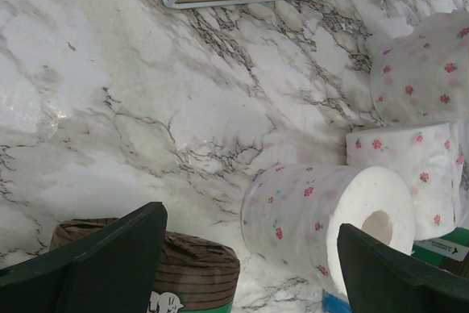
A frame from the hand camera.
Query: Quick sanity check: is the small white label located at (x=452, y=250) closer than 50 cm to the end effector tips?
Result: Yes
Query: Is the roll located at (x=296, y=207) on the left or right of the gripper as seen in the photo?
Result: Right
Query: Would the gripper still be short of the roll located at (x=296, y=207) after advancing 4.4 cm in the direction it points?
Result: Yes
